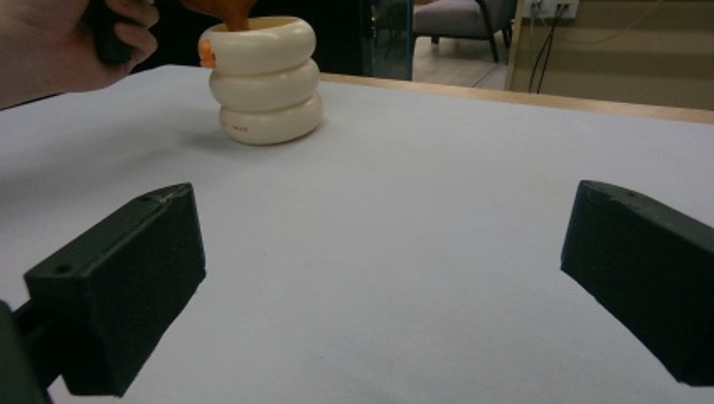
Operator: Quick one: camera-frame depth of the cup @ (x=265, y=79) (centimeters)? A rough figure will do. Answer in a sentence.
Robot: Along the camera's viewing axis, the cup @ (x=265, y=79) is 31 centimeters out.
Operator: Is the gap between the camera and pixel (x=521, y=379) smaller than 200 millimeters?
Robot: yes
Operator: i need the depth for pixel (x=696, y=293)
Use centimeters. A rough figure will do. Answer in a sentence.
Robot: The camera is separated from pixel (x=696, y=293) by 6 centimeters.
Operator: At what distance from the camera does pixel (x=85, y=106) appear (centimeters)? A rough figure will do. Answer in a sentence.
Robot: The z-distance from the camera to pixel (x=85, y=106) is 49 centimeters.
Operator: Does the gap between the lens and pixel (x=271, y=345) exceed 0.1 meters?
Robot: yes
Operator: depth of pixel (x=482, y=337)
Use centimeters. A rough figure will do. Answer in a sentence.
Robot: The estimated depth of pixel (x=482, y=337) from the camera is 16 centimeters.
